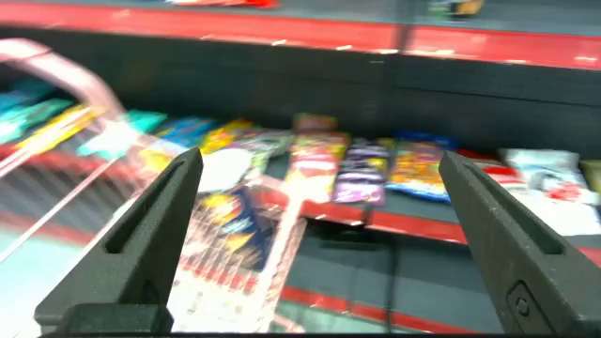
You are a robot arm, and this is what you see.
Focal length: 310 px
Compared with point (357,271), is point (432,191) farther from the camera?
No.

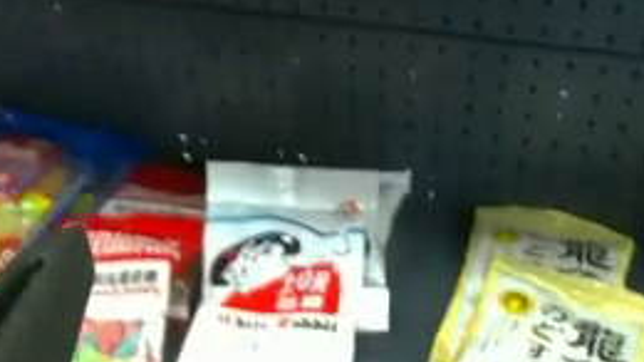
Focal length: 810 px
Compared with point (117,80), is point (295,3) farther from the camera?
No.

